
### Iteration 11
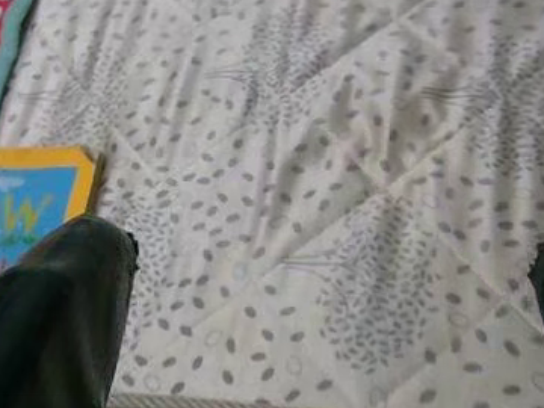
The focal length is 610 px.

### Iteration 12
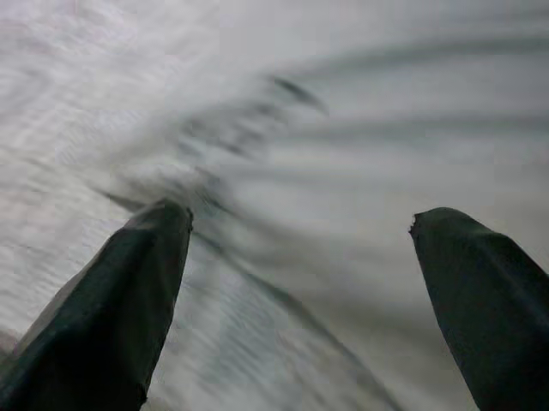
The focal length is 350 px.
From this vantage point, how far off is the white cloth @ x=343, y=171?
173 millimetres

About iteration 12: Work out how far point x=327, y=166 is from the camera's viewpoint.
177 millimetres

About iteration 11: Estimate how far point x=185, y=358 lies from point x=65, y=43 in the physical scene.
276 millimetres

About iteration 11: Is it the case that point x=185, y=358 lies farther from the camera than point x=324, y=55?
No

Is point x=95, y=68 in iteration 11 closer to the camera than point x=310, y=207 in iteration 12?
No

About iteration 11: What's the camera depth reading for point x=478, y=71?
409 millimetres

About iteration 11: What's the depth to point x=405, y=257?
356 millimetres

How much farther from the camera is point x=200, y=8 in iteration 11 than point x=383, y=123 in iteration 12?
299 millimetres

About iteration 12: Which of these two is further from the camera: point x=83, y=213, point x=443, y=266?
Point x=83, y=213

